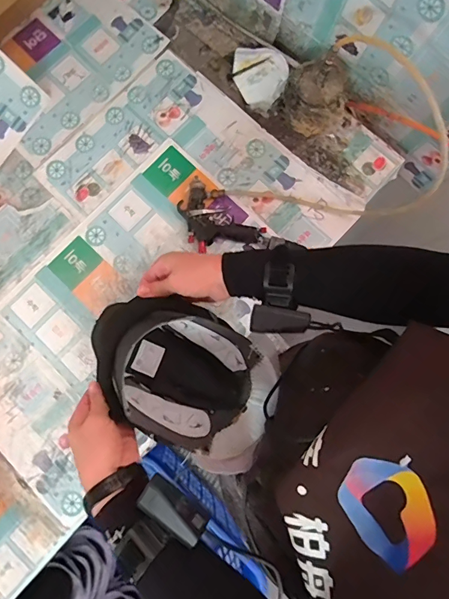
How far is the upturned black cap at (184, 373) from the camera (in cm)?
55.0
